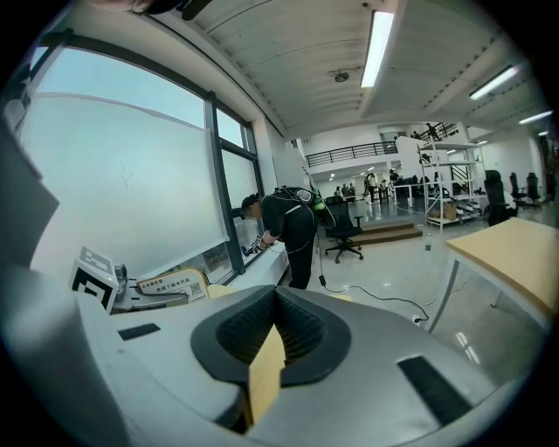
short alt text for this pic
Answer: Person in black leaning over a windowsill indoors
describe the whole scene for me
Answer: A fisheye view of a large, bright indoor space, with a gripper in the foreground. Someone in dark clothes and a cap bends over the sill by tall windows on the left, with a black office chair nearby and a wood-topped table on the right. Further back there's a white rack, a railed upper level and several more people.
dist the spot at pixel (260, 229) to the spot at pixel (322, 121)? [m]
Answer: Approximately 2.73 m
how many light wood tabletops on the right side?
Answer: One
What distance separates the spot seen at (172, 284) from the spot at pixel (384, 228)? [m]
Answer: Approximately 3.13 m
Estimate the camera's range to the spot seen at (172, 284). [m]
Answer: Approximately 0.18 m
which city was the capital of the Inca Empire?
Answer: Cusco
